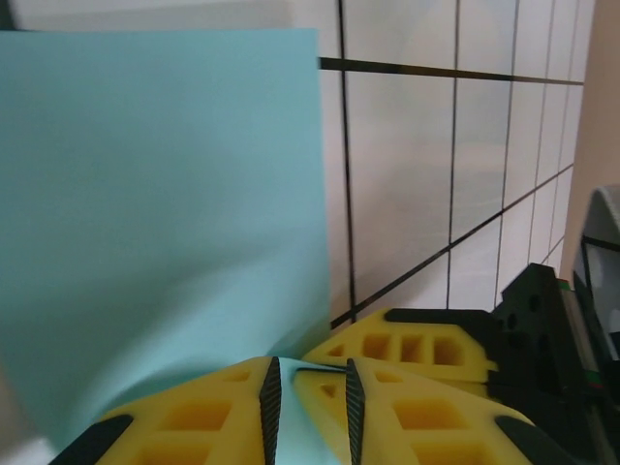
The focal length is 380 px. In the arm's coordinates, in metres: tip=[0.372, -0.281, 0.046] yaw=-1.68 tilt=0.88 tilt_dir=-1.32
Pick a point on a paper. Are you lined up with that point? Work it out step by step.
Paper: pixel (165, 247)
Where the gripper would land if lowered straight down: (225, 332)
Gap right in the picture ~ -0.017 m
Gap up in the picture ~ 0.029 m
Picture right, in the arm's axes = (cos(yaw), sin(yaw)) = (cos(-1.68), sin(-1.68)) = (-0.109, -0.994)
Picture up, in the arm's axes = (-sin(yaw), cos(yaw)) = (0.994, -0.109)
Move = gap right * picture right + gap up * picture up = -0.017 * (-0.109, -0.994) + 0.029 * (0.994, -0.109) = (0.031, 0.014) m
Target = tip + move = (0.372, -0.281) + (0.031, 0.014) = (0.403, -0.267) m
Distance to move = sqrt(0.031**2 + 0.014**2) = 0.034 m
Lined up (within 0.02 m)? 0.034 >= 0.02, so no
